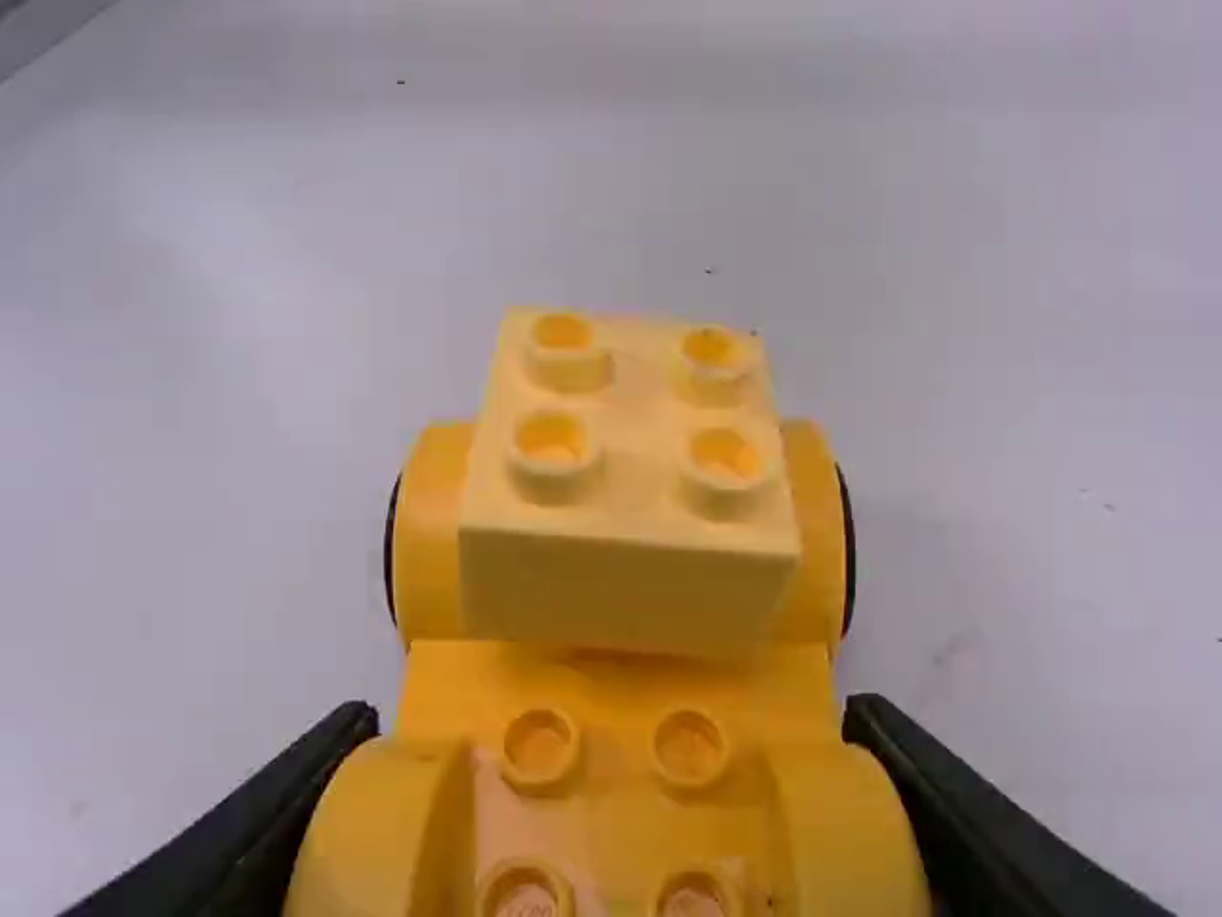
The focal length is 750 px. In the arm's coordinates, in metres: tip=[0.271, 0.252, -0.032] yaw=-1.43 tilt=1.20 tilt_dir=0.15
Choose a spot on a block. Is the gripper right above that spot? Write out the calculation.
Block: pixel (625, 507)
Going straight down, the gripper lands at: (618, 742)
Offset right in the image ≈ 0.002 m
Offset up in the image ≈ 0.007 m
Image right, in the arm's axes = (cos(yaw), sin(yaw)) = (cos(-1.43), sin(-1.43)) = (0.140, -0.990)
Image up, in the arm's axes = (-sin(yaw), cos(yaw)) = (0.990, 0.140)
Move = offset right * image right + offset up * image up = 0.002 * (0.140, -0.990) + 0.007 * (0.990, 0.140) = (0.007, -0.001) m
Goal = tip + move = (0.271, 0.252) + (0.007, -0.001) = (0.278, 0.251) m
Distance to move = sqrt(0.007^2 + (-0.001)^2) = 0.007 m
Lined up (within 0.02 m)? 0.007 < 0.02, so yes
